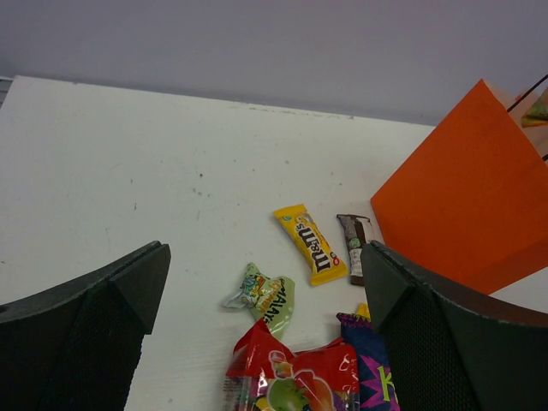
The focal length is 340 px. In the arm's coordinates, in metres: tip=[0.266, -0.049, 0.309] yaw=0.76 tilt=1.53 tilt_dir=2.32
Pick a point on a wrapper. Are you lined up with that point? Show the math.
Wrapper: pixel (267, 295)
Where the gripper would land if it went straight down: (201, 393)
Gap right in the picture ≈ 0.067 m
Gap up in the picture ≈ 0.111 m
Picture right, in the arm's axes = (cos(yaw), sin(yaw)) = (cos(0.76), sin(0.76)) = (0.725, 0.689)
Picture up, in the arm's axes = (-sin(yaw), cos(yaw)) = (-0.689, 0.725)
Move = gap right × picture right + gap up × picture up = 0.067 × (0.725, 0.689) + 0.111 × (-0.689, 0.725) = (-0.028, 0.127) m
Goal = tip + move = (0.266, -0.049) + (-0.028, 0.127) = (0.238, 0.078) m
Distance to move = √((-0.028)² + 0.127²) = 0.130 m
Lined up (within 0.02 m)? 0.130 ≥ 0.02, so no
